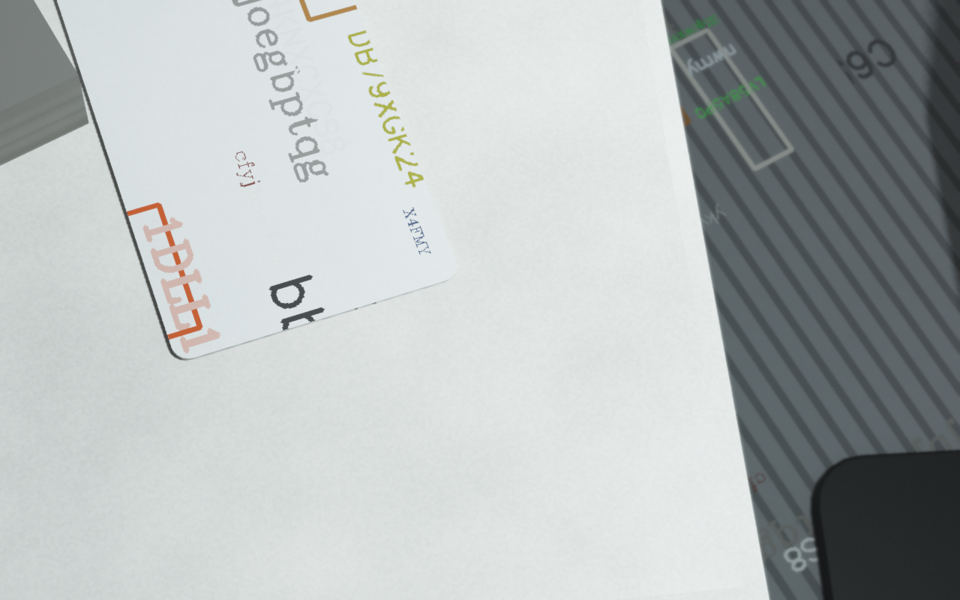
- the surface at x=847, y=478 range from camera: 0.929 meters
- the surface at x=727, y=511 range from camera: 0.357 meters
- the surface at x=334, y=22 range from camera: 0.388 meters
- the surface at x=256, y=352 range from camera: 0.362 meters
- the surface at x=957, y=509 range from camera: 0.927 meters
- the surface at x=322, y=421 range from camera: 0.358 meters
- depth of the surface at x=247, y=101: 0.380 meters
- d(the surface at x=322, y=421, the surface at x=334, y=22): 0.081 meters
